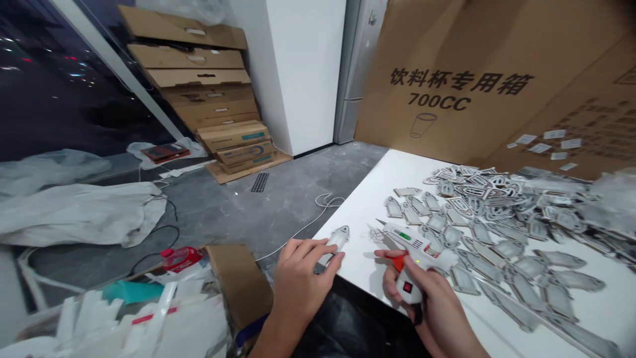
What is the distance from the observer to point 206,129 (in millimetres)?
1233

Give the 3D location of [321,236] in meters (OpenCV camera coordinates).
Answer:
(-0.004, 0.162, 0.331)

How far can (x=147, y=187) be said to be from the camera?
1.107 meters

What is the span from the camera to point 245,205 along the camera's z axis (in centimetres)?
126.1

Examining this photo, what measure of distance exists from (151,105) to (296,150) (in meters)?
1.160

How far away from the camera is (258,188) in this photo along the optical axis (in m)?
1.387

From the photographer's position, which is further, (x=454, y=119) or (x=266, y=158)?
(x=266, y=158)

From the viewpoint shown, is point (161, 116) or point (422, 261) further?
point (161, 116)

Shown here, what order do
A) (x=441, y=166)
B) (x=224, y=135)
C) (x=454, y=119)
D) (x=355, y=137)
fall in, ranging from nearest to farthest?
(x=454, y=119) → (x=441, y=166) → (x=355, y=137) → (x=224, y=135)

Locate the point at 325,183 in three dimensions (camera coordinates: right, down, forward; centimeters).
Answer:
(1.2, 7.7, 143.2)

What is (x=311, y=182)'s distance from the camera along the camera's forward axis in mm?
1443

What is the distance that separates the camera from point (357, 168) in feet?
5.172

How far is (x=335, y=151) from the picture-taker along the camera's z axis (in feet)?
6.144

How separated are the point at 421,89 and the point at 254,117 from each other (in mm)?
1417

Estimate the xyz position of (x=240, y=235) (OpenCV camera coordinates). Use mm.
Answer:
(-544, 513, 1051)

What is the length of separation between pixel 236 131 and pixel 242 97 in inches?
16.26

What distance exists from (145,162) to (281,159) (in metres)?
1.067

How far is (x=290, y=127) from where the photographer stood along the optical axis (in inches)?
57.14

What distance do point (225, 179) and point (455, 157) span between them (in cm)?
162.8

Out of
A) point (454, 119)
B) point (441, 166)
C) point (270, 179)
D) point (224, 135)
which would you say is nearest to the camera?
point (454, 119)

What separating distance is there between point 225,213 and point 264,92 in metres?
1.386

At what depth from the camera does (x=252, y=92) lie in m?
1.343

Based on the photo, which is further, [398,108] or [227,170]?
[227,170]
